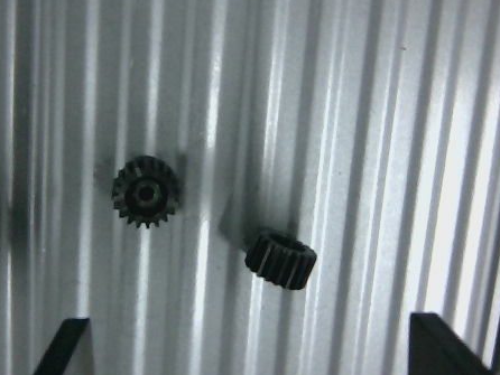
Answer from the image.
1. how much do we shift the wrist sideways to center the fingers on the small black toothed gear at 145,189
Options: left 3.2 centimeters | right 3.2 centimeters
left 3.2 centimeters
2. quick one: wrist camera frame, up or down for the fingers to point at the small black toothed gear at 145,189
Options: up | down
up
3. Estimate depth: the small black toothed gear at 145,189.
Options: 9.0 centimeters | 16.8 centimeters
16.8 centimeters
